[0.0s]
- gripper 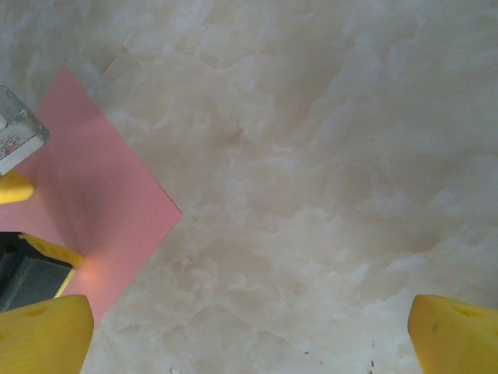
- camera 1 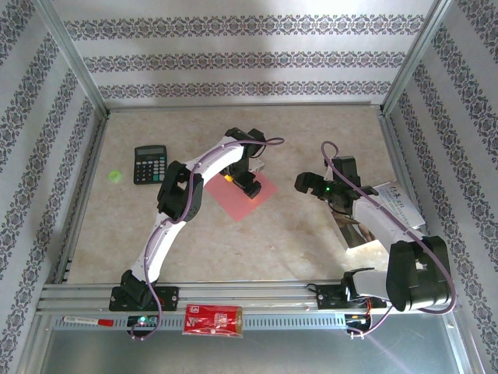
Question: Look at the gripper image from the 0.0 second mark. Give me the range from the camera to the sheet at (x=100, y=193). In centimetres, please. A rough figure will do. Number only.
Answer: 25

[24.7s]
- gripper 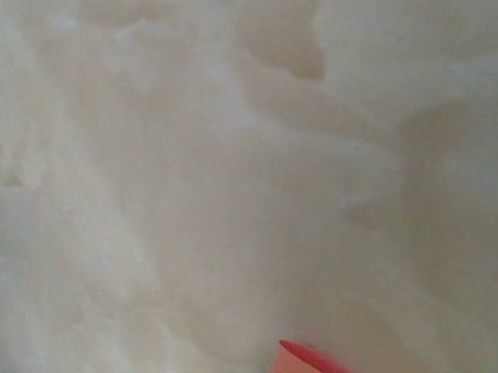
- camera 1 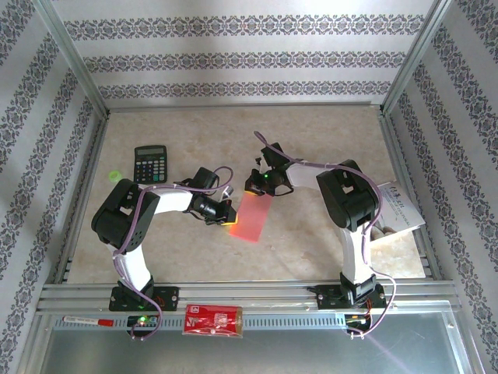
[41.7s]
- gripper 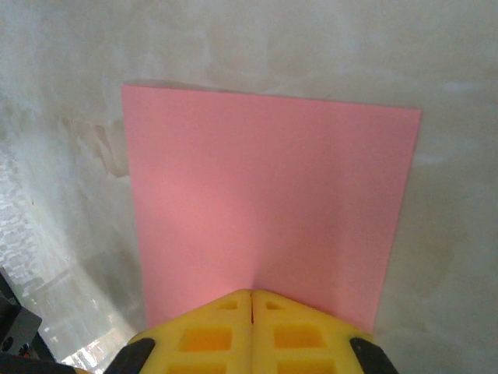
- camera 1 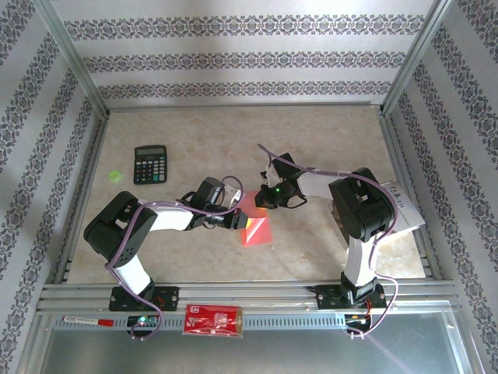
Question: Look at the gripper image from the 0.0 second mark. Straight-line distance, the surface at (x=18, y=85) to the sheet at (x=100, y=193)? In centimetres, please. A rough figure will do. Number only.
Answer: 17

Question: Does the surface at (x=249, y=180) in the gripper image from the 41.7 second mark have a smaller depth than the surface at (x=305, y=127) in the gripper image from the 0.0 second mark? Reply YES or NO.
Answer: YES

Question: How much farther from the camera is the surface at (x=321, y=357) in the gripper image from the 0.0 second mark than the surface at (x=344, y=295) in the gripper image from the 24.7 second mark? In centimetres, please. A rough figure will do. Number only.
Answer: 9

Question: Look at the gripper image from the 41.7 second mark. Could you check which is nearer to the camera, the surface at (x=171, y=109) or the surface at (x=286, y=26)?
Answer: surface at (x=286, y=26)

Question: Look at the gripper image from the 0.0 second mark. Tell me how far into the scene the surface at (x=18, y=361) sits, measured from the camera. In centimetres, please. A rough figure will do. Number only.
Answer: 7

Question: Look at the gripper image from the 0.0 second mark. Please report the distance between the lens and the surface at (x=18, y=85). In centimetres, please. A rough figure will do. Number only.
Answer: 33

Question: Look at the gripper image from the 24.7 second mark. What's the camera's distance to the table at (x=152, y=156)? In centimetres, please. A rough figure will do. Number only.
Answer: 9

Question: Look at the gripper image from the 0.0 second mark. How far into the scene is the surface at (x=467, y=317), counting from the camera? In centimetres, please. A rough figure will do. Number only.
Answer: 8

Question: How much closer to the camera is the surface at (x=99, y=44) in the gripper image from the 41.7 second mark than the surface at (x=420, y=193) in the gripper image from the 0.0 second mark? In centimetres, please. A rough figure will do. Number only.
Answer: 4

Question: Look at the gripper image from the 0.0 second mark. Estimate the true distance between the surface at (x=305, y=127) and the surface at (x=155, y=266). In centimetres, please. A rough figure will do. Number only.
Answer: 13

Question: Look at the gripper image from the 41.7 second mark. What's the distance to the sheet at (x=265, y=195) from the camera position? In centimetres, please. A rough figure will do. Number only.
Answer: 8

